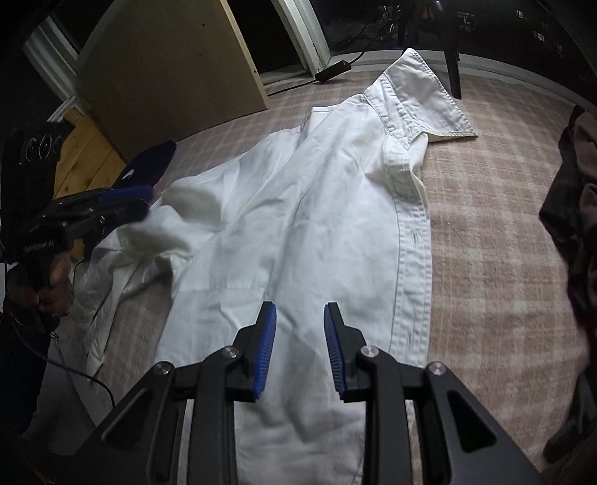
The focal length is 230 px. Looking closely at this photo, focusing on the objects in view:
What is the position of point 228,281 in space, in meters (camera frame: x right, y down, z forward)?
(-0.058, 0.027, 0.180)

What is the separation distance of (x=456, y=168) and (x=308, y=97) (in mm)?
271

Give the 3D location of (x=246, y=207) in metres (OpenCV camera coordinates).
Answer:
(-0.049, -0.038, 0.208)

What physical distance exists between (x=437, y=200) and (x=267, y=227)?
0.490 feet

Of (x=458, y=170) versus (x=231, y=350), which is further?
(x=458, y=170)

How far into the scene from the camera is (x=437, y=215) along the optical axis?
165mm

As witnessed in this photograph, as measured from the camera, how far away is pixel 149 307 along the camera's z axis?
23.6 centimetres

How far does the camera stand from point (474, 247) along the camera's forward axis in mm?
142

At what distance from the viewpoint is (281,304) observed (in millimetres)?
142

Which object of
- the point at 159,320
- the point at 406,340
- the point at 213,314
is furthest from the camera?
the point at 159,320

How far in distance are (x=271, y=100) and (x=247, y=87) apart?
0.059 metres

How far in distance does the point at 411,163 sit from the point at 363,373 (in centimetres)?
17.4

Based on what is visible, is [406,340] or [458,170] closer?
[406,340]

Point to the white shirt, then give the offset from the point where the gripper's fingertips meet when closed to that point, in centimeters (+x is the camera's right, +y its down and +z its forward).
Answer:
(310, 224), offset (0.6, -5.4, 3.3)

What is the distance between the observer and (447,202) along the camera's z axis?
167 millimetres

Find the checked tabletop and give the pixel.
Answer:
[504,243]

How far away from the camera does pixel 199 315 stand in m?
0.172

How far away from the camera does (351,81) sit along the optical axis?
315mm

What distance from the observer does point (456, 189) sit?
16.8cm
